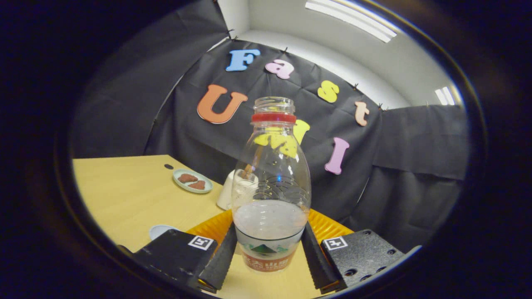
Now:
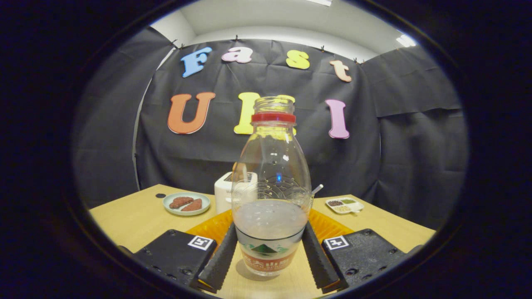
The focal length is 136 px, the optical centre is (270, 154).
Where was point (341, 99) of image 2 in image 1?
[348, 140]
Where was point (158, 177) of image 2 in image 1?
[169, 150]
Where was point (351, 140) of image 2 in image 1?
[341, 177]
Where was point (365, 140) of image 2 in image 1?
[352, 179]
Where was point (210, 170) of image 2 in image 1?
[218, 159]
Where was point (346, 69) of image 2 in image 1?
[366, 112]
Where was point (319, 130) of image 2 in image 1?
[318, 161]
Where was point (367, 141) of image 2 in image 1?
[353, 180]
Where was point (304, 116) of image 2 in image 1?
[310, 144]
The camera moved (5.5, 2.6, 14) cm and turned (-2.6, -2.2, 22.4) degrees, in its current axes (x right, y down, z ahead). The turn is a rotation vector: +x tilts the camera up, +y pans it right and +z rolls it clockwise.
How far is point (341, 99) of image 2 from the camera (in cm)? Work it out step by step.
In image 1: (348, 140)
Lens distortion: too large to triangulate
Depth by eye ~ 79.1 cm
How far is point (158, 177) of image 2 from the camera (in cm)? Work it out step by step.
In image 1: (169, 150)
Lens distortion: too large to triangulate
Depth by eye ~ 63.7 cm
